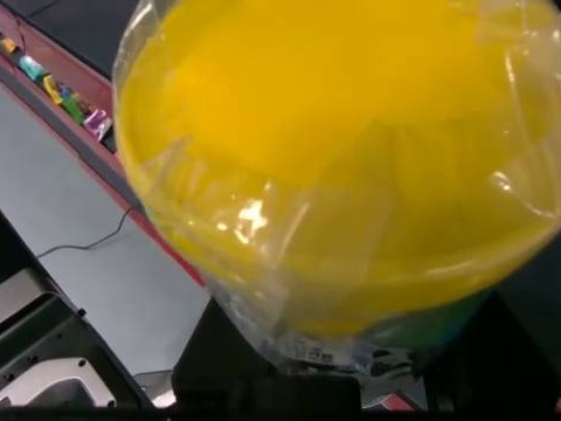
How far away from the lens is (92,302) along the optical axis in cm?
133.9

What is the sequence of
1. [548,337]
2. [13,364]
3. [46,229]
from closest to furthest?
[548,337]
[13,364]
[46,229]

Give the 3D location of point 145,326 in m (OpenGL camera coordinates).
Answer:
(-0.423, -0.370, -1.249)

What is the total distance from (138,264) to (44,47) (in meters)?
0.956

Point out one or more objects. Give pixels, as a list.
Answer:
- wrapped lid (361,152)

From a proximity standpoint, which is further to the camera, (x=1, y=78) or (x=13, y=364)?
(x=1, y=78)

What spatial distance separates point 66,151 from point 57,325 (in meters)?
1.422

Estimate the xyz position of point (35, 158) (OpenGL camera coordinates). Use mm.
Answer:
(-1025, 219, -1697)

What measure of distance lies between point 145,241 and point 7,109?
1090 millimetres

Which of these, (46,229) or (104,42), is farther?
(46,229)

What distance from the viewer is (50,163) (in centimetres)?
166.4

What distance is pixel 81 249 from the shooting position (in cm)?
144.8

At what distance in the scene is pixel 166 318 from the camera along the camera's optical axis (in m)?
1.240

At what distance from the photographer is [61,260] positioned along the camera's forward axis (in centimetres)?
144.7

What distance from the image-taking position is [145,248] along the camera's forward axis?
137.9 centimetres

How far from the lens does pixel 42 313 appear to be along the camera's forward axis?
46.4cm

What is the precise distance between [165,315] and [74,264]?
1.416 ft

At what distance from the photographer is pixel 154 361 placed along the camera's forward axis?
1.192m
